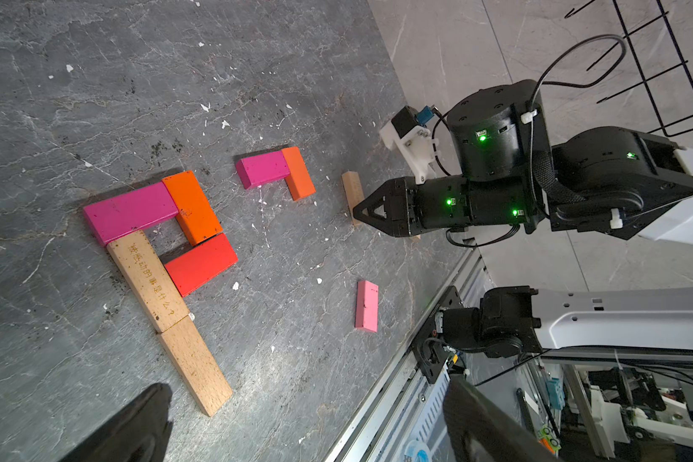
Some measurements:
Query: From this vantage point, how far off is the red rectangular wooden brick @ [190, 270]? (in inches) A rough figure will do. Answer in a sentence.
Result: The range from the camera to the red rectangular wooden brick @ [190, 270] is 9 in.
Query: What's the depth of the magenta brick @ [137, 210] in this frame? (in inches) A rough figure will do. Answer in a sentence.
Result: In this image, the depth of the magenta brick @ [137, 210] is roughly 9 in.
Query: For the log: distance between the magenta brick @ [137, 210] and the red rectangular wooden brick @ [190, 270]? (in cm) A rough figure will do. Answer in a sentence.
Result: A straight line from the magenta brick @ [137, 210] to the red rectangular wooden brick @ [190, 270] would be 6 cm long.
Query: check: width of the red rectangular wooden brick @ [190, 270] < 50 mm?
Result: Yes.
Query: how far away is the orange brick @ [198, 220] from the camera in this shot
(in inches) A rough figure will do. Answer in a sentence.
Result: In this image, the depth of the orange brick @ [198, 220] is roughly 10 in.
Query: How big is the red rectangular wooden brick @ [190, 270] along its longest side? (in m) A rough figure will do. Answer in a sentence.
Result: The span of the red rectangular wooden brick @ [190, 270] along its longest direction is 0.06 m.
